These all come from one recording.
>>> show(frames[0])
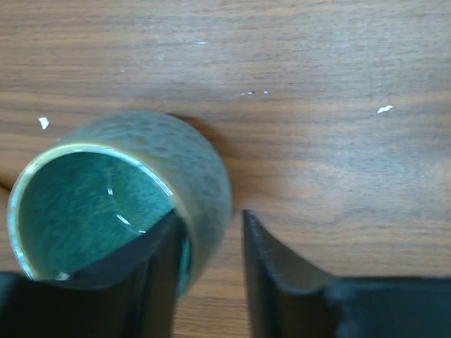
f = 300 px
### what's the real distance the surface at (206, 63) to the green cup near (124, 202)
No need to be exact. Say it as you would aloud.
One hundred eight millimetres.

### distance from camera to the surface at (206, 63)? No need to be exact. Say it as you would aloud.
One hundred ninety-two millimetres.

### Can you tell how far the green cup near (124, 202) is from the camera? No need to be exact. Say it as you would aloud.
Two hundred nine millimetres.

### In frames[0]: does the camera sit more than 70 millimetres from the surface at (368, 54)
Yes.

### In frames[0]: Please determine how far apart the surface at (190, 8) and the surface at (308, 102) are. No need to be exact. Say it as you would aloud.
Ninety-three millimetres.

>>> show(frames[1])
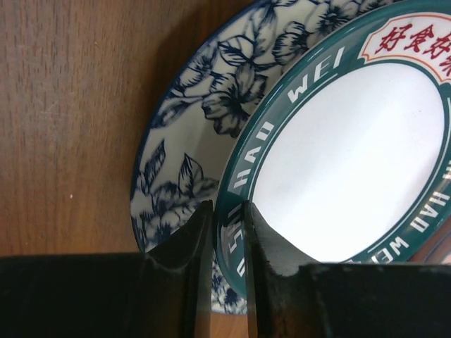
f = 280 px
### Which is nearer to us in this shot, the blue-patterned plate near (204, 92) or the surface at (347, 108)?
The blue-patterned plate near (204, 92).

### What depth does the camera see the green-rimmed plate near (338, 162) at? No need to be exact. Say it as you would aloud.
One hundred sixty-four millimetres.

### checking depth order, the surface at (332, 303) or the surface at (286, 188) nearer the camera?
The surface at (332, 303).

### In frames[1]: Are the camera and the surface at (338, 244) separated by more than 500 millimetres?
No.

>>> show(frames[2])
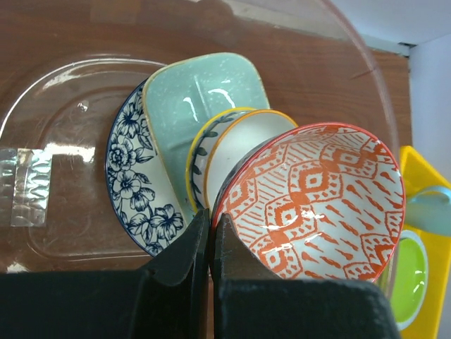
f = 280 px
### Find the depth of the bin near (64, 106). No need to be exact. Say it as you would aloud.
Two hundred seventy-two millimetres.

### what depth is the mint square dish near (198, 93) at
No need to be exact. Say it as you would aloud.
Two hundred seventy-six millimetres.

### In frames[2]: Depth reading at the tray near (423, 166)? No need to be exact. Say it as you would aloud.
Five hundred three millimetres.

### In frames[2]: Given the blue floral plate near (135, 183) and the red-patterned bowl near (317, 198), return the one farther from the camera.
The blue floral plate.

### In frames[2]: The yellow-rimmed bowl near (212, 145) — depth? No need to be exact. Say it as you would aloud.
Two hundred seven millimetres.

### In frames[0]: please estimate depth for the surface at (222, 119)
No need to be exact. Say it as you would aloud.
Two hundred millimetres.

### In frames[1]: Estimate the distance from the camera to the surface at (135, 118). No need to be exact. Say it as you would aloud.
One hundred thirty-nine millimetres.

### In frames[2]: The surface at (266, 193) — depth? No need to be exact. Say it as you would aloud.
One hundred seventy-five millimetres.

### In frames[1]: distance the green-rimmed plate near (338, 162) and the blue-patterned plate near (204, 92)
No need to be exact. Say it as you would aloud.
Ninety-two millimetres.

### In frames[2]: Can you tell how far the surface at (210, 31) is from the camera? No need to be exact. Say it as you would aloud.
Two hundred seventy-nine millimetres.

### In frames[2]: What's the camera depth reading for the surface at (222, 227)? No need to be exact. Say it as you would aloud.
One hundred thirteen millimetres.

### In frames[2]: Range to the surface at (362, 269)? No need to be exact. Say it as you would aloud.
One hundred sixty-five millimetres.

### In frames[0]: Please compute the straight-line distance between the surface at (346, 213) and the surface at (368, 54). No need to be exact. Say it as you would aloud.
One hundred two millimetres.

